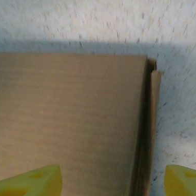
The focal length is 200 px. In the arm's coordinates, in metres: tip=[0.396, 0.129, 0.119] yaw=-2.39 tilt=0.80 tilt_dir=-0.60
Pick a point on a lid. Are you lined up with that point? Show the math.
Lid: at (42, 118)
Spot straight below the gripper: (127, 171)
Gap right in the picture: about -0.069 m
Gap up in the picture: about 0.041 m
Picture right, in the arm's axes = (cos(yaw), sin(yaw)) = (cos(-2.39), sin(-2.39)) = (-0.731, -0.683)
Picture up, in the arm's axes = (-sin(yaw), cos(yaw)) = (0.683, -0.731)
Move = gap right * picture right + gap up * picture up = -0.069 * (-0.731, -0.683) + 0.041 * (0.683, -0.731) = (0.078, 0.017) m
Target = tip + move = (0.396, 0.129) + (0.078, 0.017) = (0.474, 0.146) m
Length of the move = sqrt(0.078^2 + 0.017^2) = 0.080 m
Lined up (within 0.02 m)? 0.080 >= 0.02, so no
